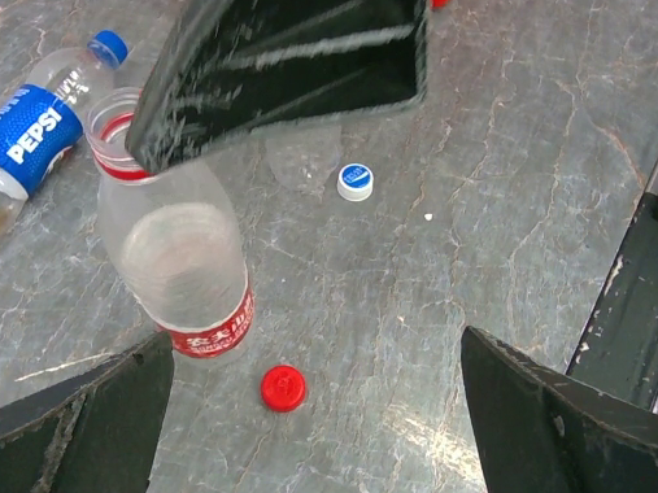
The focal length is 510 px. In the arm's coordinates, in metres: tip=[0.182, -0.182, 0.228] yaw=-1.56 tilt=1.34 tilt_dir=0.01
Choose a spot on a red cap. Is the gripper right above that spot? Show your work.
Red cap: at (282, 387)
Where the gripper would land: (320, 456)
Offset right in the picture ≈ -0.027 m
Offset up in the picture ≈ 0.044 m
Picture right, in the arm's axes = (cos(yaw), sin(yaw)) = (cos(-1.56), sin(-1.56)) = (0.011, -1.000)
Picture up, in the arm's axes = (-sin(yaw), cos(yaw)) = (1.000, 0.011)
Move = offset right × picture right + offset up × picture up = -0.027 × (0.011, -1.000) + 0.044 × (1.000, 0.011) = (0.044, 0.027) m
New position = tip + move = (0.182, -0.182) + (0.044, 0.027) = (0.226, -0.155) m
Distance to move = √(0.044² + 0.027²) = 0.052 m
Lined up (within 0.02 m)? 0.052 ≥ 0.02, so no
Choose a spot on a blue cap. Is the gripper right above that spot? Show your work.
Blue cap: at (109, 48)
Where the gripper would land: (320, 456)
Offset right in the picture ≈ -0.192 m
Offset up in the picture ≈ 0.345 m
Picture right, in the arm's axes = (cos(yaw), sin(yaw)) = (cos(-1.56), sin(-1.56)) = (0.011, -1.000)
Picture up, in the arm's axes = (-sin(yaw), cos(yaw)) = (1.000, 0.011)
Move = offset right × picture right + offset up × picture up = -0.192 × (0.011, -1.000) + 0.345 × (1.000, 0.011) = (0.343, 0.196) m
New position = tip + move = (0.182, -0.182) + (0.343, 0.196) = (0.525, 0.014) m
Distance to move = √(0.343² + 0.196²) = 0.395 m
Lined up (within 0.02 m)? 0.395 ≥ 0.02, so no
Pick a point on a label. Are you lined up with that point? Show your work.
Label: at (25, 139)
Where the gripper would land: (320, 456)
Offset right in the picture ≈ -0.231 m
Offset up in the picture ≈ 0.227 m
Picture right, in the arm's axes = (cos(yaw), sin(yaw)) = (cos(-1.56), sin(-1.56)) = (0.011, -1.000)
Picture up, in the arm's axes = (-sin(yaw), cos(yaw)) = (1.000, 0.011)
Move = offset right × picture right + offset up × picture up = -0.231 × (0.011, -1.000) + 0.227 × (1.000, 0.011) = (0.224, 0.233) m
New position = tip + move = (0.182, -0.182) + (0.224, 0.233) = (0.406, 0.051) m
Distance to move = √(0.224² + 0.233²) = 0.323 m
Lined up (within 0.02 m)? 0.323 ≥ 0.02, so no
